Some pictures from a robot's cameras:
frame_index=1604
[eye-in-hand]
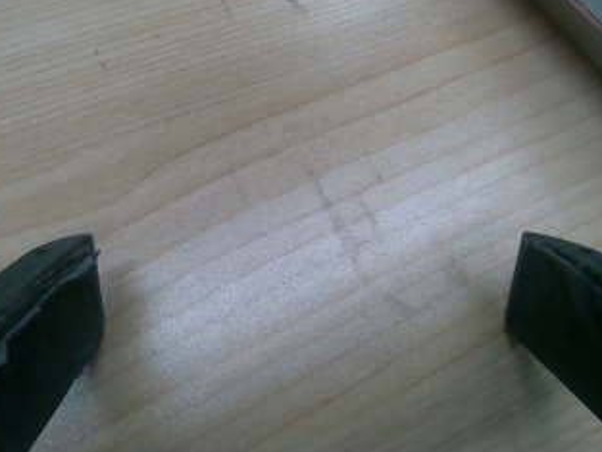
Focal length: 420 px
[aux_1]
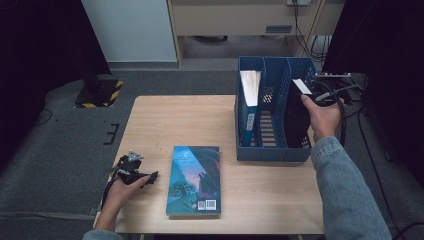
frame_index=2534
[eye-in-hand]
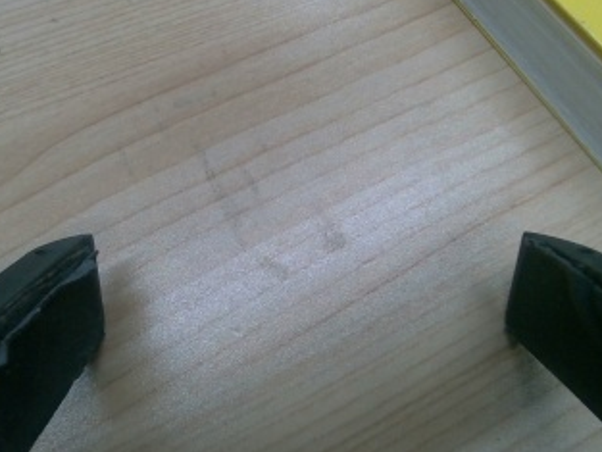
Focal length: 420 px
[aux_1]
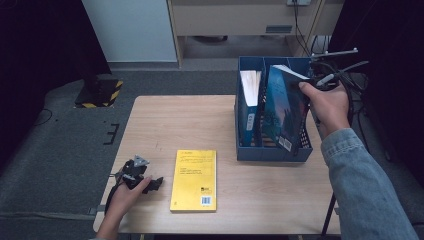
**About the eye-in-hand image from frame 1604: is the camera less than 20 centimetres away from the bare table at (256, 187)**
Yep

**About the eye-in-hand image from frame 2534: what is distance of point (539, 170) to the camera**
11.9 centimetres

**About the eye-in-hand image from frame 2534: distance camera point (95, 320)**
8.1 centimetres

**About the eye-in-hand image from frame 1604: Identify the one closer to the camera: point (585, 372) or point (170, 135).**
Point (585, 372)

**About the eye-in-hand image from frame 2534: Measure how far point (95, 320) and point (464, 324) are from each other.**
8.3 centimetres

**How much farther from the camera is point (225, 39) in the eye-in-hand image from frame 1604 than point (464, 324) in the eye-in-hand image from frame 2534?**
2.4 centimetres

